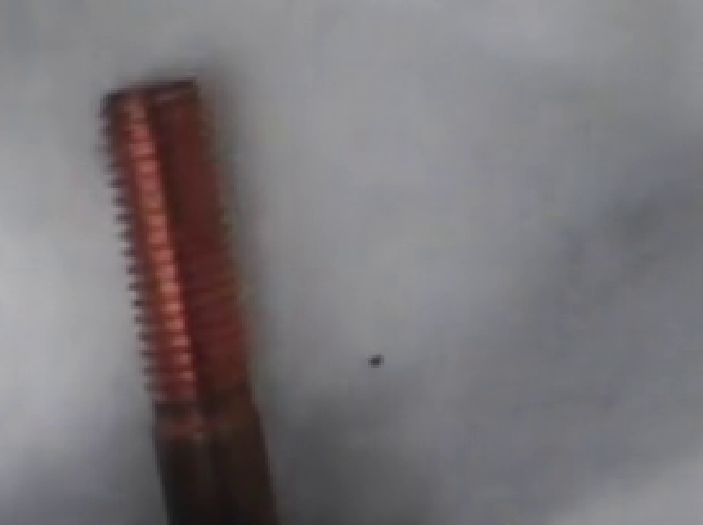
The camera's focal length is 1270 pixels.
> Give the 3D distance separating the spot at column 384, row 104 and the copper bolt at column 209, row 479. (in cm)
3.8
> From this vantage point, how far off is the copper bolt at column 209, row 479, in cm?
11.1
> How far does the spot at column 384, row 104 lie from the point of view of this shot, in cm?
12.0
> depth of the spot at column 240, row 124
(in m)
0.117
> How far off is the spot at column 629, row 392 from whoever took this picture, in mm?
132
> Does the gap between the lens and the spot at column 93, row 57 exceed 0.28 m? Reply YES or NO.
NO
